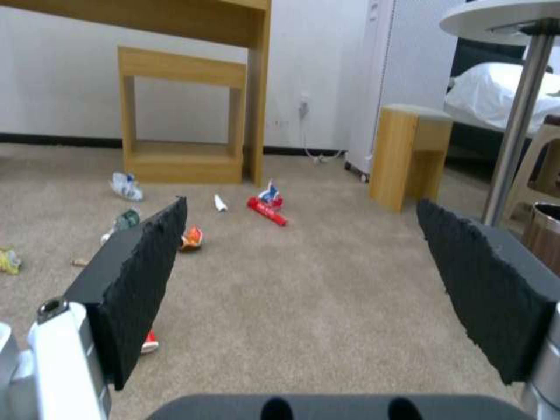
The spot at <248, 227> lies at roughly 113 centimetres from the camera.
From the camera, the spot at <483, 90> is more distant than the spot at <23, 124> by 54 centimetres.
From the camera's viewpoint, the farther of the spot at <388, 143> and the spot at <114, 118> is the spot at <114, 118>.
